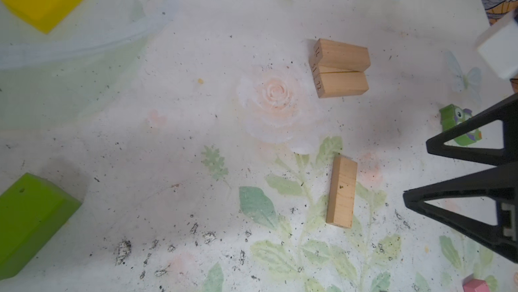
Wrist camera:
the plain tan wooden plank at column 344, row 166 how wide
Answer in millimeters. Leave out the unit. 29
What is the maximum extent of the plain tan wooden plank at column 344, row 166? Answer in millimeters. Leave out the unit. 76
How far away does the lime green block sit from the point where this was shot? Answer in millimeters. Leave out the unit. 141
